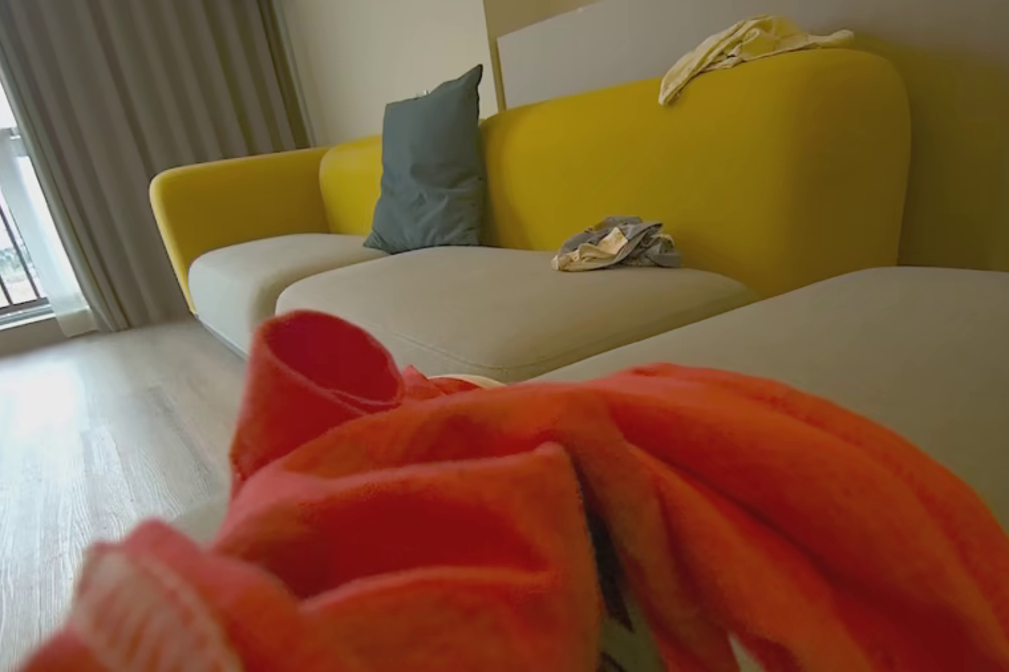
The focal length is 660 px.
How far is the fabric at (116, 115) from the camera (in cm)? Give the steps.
Real size ≈ 120.7 cm
Endpoints: (28, 149), (281, 53)
Size in the image = sqrt((281 - 28)^2 + (149 - 53)^2) = 271 px
Distance from the camera = focal length * real size / size in the image = 660 * 120.7 / 271 = 294.0 cm
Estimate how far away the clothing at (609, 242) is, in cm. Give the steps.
Real size ≈ 19.5 cm
Endpoints: (562, 244), (673, 241)
Size in the image = sqrt((673 - 562)^2 + (244 - 241)^2) = 111 px
Distance from the camera = focal length * real size / size in the image = 660 * 19.5 / 111 = 115.9 cm
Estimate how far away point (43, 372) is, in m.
2.566
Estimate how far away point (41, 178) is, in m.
2.794
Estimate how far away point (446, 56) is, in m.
2.169
